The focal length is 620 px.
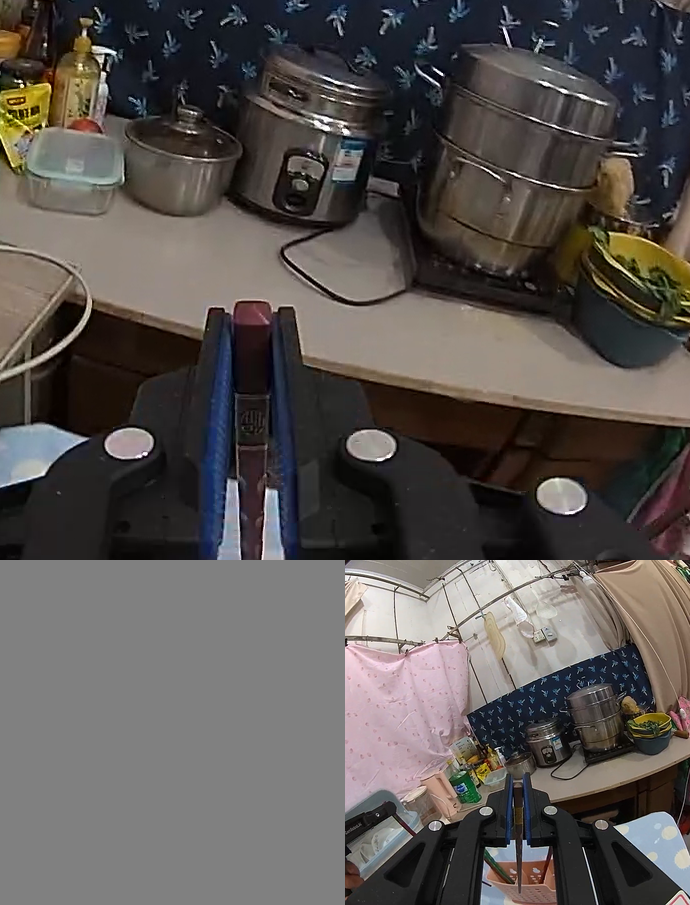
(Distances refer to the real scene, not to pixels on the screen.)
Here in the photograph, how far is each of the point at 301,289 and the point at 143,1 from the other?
69.1cm

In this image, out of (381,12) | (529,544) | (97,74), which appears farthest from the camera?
(381,12)

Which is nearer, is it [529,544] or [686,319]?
[529,544]

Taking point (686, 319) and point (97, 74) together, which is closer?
point (686, 319)

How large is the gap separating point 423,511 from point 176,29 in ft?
3.976

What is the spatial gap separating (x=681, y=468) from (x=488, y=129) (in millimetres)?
722

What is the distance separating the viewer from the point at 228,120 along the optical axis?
3.934ft

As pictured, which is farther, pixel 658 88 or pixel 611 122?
pixel 658 88

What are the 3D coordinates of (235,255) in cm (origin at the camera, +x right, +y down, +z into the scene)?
(-15.8, -3.5, 88.1)

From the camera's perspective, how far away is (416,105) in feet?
3.862

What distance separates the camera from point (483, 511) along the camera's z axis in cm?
8.2

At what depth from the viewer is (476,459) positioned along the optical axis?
104.3cm

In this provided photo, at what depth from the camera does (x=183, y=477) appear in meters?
0.080

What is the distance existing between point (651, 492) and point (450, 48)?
93.5cm

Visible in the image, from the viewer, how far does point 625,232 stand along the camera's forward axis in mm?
1031

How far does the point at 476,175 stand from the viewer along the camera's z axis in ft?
2.867

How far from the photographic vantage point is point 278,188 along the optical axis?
954mm

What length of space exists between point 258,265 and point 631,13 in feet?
2.963

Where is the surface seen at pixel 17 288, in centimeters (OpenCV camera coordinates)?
(-35.4, 2.0, 60.6)

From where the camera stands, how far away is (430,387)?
75.5cm

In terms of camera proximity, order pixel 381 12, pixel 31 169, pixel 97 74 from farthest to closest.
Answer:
pixel 381 12
pixel 97 74
pixel 31 169

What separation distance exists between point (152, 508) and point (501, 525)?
1.83 inches

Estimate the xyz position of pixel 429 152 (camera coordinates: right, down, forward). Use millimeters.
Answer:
(137, -198, 961)
